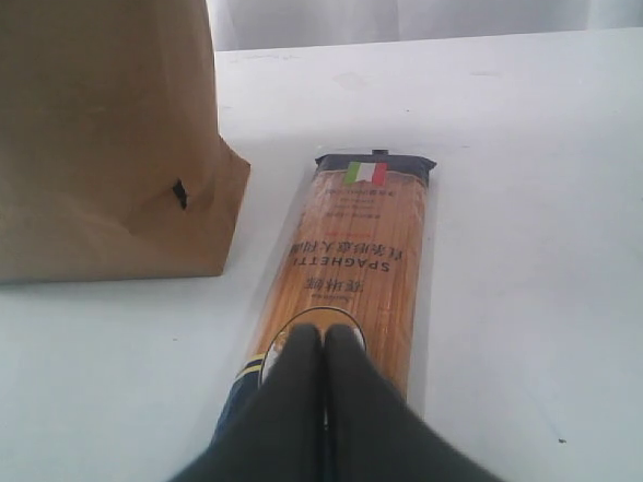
Question: distance from camera to the pasta pack located at (x=362, y=257) in metres? A rough figure will do. Digits only.
Answer: 0.33

Question: Checking: how far is the spot at pixel (x=224, y=460) from my camera right now in metres? A rough figure will do. Digits only.
Answer: 0.07

Question: Is it more than 0.4 m from the camera to the spot at pixel (x=414, y=348)? (yes/no)
Answer: No

Question: Give me the range from the camera to the spot at pixel (x=51, y=465). Report lengths in metres. A rough figure will do. Digits only.
Answer: 0.27

